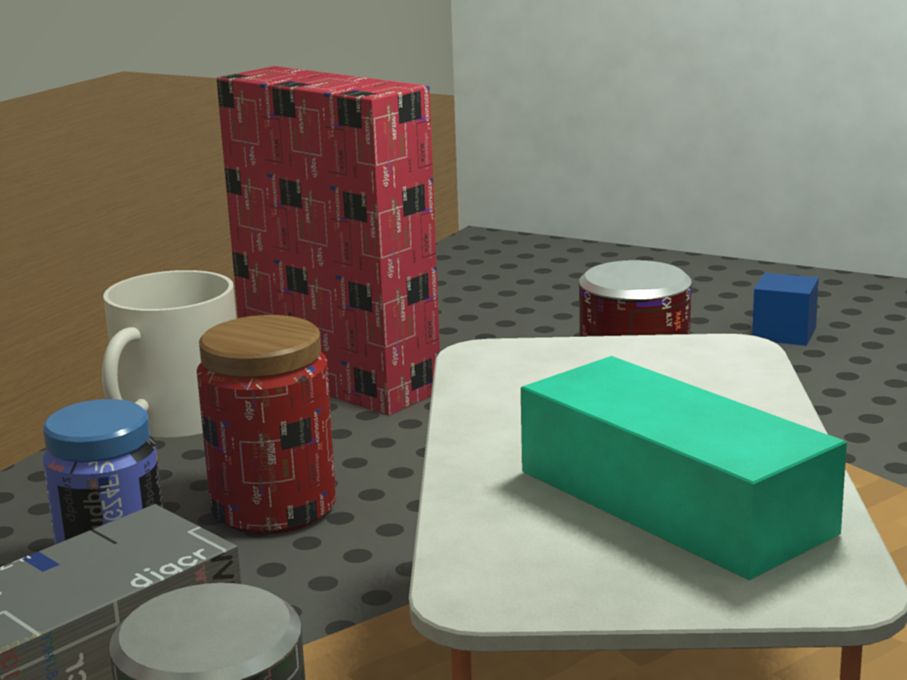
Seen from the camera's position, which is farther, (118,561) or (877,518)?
(877,518)

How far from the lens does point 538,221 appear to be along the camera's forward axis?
1.46 meters

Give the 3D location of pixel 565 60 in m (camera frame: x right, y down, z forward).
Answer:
(0.106, -0.265, 1.392)

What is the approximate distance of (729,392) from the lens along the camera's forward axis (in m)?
0.71

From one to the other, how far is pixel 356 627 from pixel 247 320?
0.706ft

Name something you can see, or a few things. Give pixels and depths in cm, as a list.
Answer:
- box [337,221]: 102.2 cm
- mug [162,343]: 99.8 cm

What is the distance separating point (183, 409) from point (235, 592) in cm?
43.6

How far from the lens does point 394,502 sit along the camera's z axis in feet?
3.00

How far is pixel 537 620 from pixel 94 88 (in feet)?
20.20

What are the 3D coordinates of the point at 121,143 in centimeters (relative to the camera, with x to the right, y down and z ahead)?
(-119.5, -70.8, 528.5)

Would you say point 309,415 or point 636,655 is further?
point 309,415

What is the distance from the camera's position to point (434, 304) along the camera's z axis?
1.06 meters

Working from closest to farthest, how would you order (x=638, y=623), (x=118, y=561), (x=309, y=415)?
1. (x=638, y=623)
2. (x=118, y=561)
3. (x=309, y=415)

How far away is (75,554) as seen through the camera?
0.72 metres

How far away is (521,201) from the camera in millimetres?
1465

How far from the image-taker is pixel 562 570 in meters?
0.55

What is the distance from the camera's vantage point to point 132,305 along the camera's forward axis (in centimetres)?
106.3

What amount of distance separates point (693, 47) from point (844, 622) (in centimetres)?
89.5
